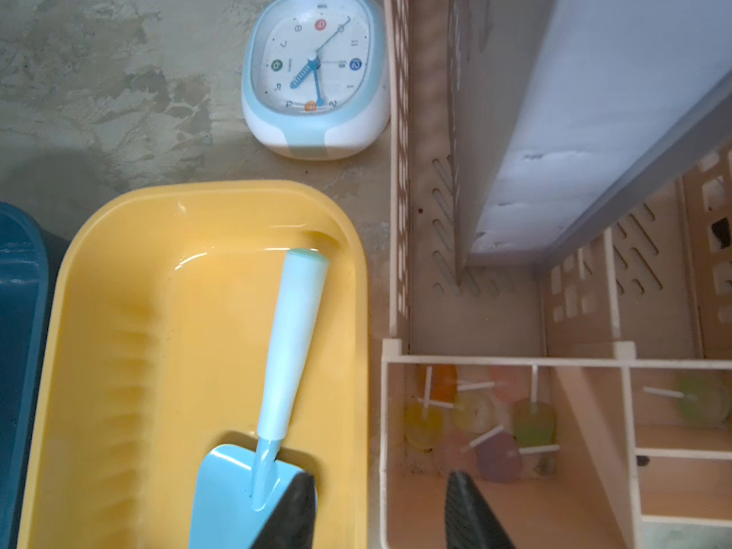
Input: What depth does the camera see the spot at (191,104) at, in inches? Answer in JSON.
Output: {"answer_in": 11.8}
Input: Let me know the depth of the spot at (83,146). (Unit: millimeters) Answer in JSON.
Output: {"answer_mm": 309}
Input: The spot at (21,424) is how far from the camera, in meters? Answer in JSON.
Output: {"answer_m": 0.198}
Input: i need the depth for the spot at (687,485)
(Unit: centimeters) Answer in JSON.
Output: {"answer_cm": 18.5}
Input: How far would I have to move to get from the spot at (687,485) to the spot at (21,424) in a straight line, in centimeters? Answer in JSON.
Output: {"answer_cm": 33.3}
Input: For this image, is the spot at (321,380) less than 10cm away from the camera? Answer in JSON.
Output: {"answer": false}
